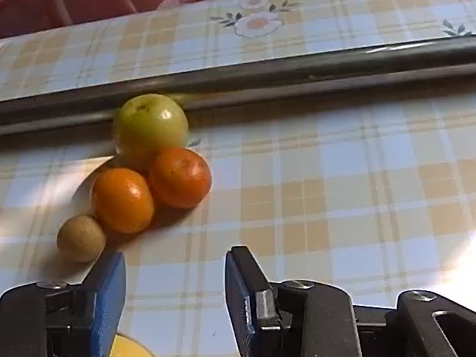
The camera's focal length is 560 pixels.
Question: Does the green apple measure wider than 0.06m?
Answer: No.

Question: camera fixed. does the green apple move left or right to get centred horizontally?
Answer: Right.

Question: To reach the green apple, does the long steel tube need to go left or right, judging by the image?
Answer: Left.

